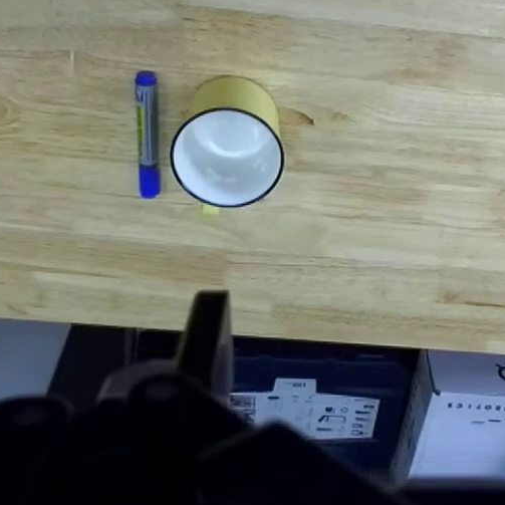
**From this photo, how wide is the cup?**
About 4 inches, judging by the image.

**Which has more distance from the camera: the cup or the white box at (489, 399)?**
The more distant is the white box.

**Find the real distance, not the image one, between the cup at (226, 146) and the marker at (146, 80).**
approx 4 inches

